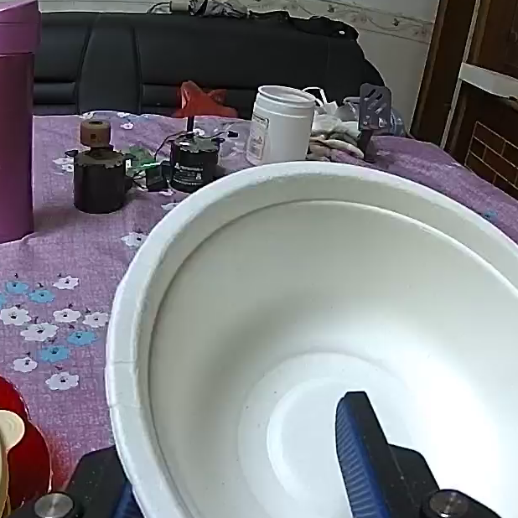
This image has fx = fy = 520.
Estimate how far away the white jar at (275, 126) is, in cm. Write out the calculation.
Actual size: about 8.0 cm
Opposite edges: (252, 121), (310, 134)
Size in the image = sqrt((310 - 252)^2 + (134 - 121)^2) = 59 px
Distance = focal length * actual size / size in the image = 520 * 8.0 / 59 = 70.5 cm
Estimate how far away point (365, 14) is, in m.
1.831
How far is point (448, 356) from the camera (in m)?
0.170
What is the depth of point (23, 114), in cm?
41.6
